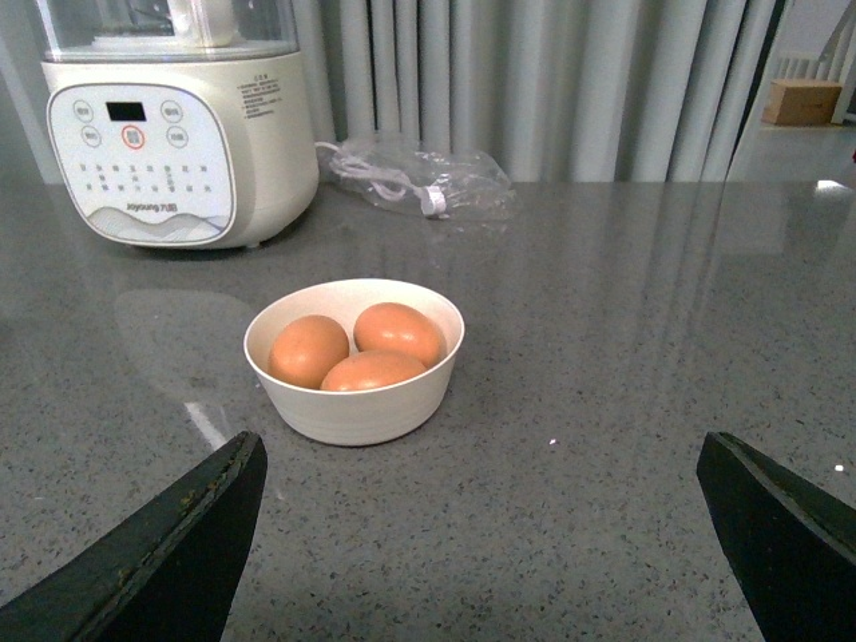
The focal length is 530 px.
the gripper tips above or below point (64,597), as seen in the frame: Above.
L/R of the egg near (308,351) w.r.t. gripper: Left.
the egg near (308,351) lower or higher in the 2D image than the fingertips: Higher.
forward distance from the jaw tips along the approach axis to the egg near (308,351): 16.3 centimetres.
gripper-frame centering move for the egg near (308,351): Left 7.3 centimetres; down 8.3 centimetres.
